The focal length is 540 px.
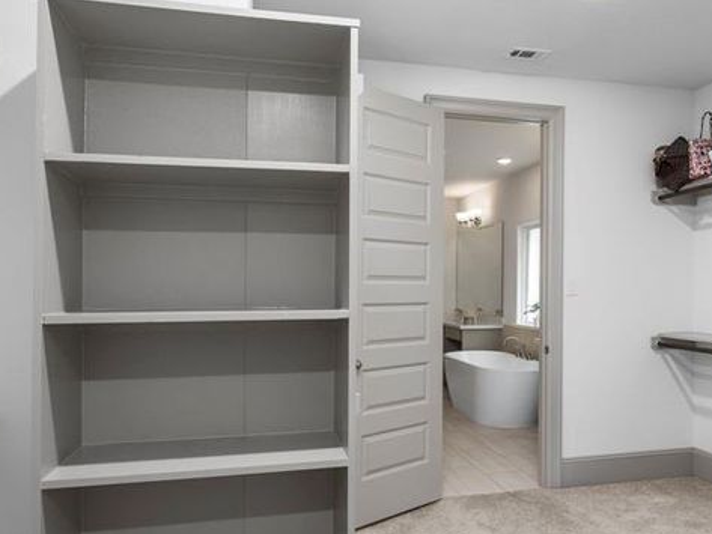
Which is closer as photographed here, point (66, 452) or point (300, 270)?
point (66, 452)

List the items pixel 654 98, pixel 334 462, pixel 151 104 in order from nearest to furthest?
pixel 334 462 → pixel 151 104 → pixel 654 98

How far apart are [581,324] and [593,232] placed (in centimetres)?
60

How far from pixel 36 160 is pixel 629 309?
342 cm

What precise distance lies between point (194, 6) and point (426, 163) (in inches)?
76.6

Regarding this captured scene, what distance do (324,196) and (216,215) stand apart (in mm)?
317

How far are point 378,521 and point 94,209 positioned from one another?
221 cm

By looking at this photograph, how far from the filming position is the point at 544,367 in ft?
11.2

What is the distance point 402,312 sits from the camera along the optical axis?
9.58ft

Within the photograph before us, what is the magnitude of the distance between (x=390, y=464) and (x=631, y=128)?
2.68m

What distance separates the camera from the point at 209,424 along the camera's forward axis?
1.52 meters

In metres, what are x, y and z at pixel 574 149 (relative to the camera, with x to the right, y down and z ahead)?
(1.42, -0.75, 3.46)

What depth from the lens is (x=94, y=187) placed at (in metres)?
1.48

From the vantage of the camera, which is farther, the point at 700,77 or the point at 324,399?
the point at 700,77

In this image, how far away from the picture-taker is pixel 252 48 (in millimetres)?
1511

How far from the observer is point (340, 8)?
2.69 m

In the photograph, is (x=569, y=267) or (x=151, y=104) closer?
(x=151, y=104)

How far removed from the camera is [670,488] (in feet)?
10.7

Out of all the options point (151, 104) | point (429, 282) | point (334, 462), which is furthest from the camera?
point (429, 282)

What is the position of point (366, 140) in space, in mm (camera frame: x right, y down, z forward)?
(63, -636, 2771)

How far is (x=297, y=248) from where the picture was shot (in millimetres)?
1606

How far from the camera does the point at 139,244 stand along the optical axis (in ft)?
4.96

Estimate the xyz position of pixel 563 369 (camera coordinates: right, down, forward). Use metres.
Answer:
(1.34, 0.66, 3.35)
